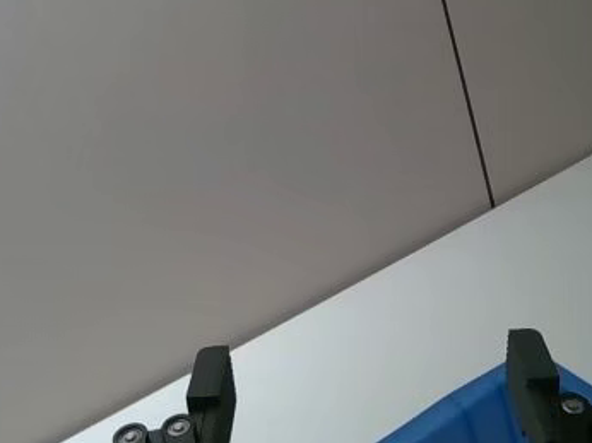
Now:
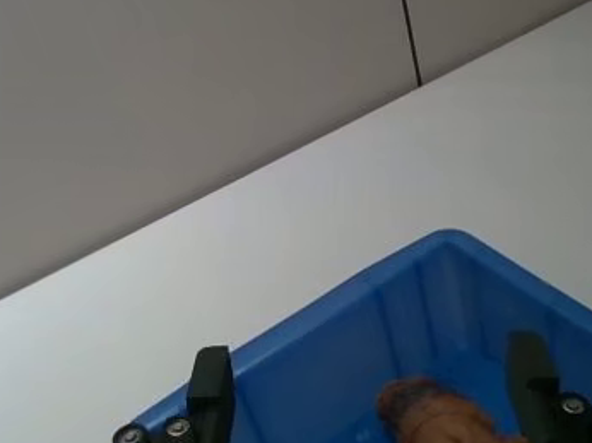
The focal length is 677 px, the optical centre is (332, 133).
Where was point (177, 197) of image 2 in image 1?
[267, 318]
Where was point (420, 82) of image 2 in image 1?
[493, 203]
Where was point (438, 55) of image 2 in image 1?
[510, 176]
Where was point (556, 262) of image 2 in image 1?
out of view
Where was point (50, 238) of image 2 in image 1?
[153, 358]
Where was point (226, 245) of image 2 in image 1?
[316, 365]
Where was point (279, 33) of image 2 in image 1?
[360, 163]
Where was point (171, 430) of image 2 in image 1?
on the gripper
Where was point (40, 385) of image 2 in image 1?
out of view
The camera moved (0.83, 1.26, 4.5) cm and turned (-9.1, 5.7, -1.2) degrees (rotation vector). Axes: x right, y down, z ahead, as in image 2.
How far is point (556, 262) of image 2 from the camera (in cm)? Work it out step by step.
Match in image 1: out of view, so can't triangulate
Depth ≈ 38.8 cm
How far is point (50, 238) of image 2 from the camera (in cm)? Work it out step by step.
Match in image 1: (153, 358)
Lens distortion: small
Corrected for the turn = (153, 358) rotated by (9.1, -5.7, 1.2) degrees = (84, 244)
Disparity in x = 84 - 50 = 34 px
Pixels from centre = 84 - 332 = -248 px
Depth = (focal length · move right - pixels from centre · move ahead) / disparity = (677 · 0.83 - (-248) · 4.5) / 34 = (561.91 - (-1116)) / 34 = 1677.91 / 34 = 49.4 cm
